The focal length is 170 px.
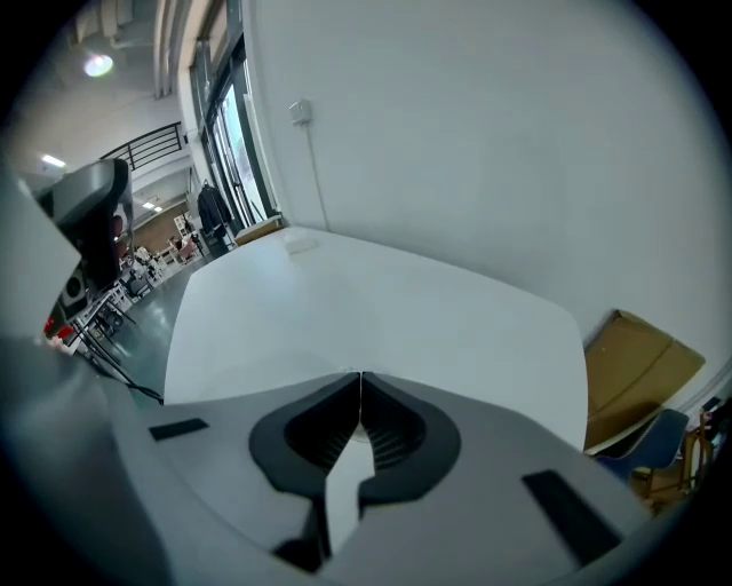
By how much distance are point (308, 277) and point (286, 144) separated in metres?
0.689

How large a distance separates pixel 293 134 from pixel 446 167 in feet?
2.142

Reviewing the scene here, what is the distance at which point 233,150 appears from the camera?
4.815 ft

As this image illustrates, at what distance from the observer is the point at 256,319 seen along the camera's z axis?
322mm

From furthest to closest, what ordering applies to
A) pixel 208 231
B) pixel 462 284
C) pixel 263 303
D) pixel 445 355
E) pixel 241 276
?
pixel 208 231 > pixel 241 276 > pixel 263 303 > pixel 462 284 > pixel 445 355

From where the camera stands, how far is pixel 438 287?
32.3 cm

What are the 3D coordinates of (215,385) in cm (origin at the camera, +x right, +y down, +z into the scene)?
(-24.3, 15.6, 20.7)

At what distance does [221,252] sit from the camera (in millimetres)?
3179

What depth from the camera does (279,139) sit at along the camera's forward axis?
1.992 feet

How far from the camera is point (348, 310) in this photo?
1.016ft

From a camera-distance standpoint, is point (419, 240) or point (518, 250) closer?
point (518, 250)

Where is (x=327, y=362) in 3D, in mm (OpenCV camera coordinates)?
(-53, 103, 231)

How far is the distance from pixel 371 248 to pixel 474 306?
0.317 m

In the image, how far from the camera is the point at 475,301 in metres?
0.279

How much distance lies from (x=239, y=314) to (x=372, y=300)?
12.04 inches

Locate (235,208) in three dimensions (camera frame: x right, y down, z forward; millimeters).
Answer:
(-2247, -1395, 2413)

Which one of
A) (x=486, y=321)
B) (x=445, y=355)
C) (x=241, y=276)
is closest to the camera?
(x=445, y=355)

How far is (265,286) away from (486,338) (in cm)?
49.4

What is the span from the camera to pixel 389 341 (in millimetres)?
246

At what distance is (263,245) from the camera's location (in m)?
0.706

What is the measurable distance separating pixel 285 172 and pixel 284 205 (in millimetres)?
188

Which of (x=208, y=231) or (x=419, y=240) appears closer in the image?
(x=419, y=240)

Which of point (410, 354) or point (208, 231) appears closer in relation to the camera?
point (410, 354)
